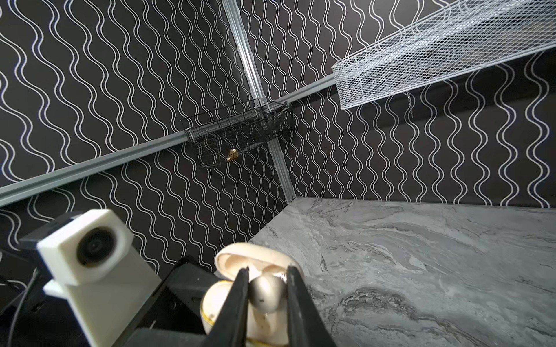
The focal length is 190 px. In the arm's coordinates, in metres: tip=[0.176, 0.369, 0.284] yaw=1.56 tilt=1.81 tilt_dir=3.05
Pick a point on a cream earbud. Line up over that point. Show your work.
Cream earbud: pixel (266, 290)
Spot straight below the gripper: (265, 279)
Gap right in the image ≈ 0.000 m
Gap up in the image ≈ -0.006 m
Image right, in the arm's axes = (cos(yaw), sin(yaw)) = (cos(1.56), sin(1.56)) = (0.011, 1.000)
Image up, in the arm's axes = (-sin(yaw), cos(yaw)) = (-1.000, 0.011)
Move = gap right * image right + gap up * image up = 0.000 * (0.011, 1.000) + (-0.006) * (-1.000, 0.011) = (0.006, 0.000) m
New position = tip + move = (0.176, 0.369) + (0.006, 0.000) = (0.182, 0.369) m
Length of the move = sqrt(0.006^2 + 0.000^2) = 0.006 m
Lined up to begin with (within 0.02 m)? 0.006 < 0.02, so yes
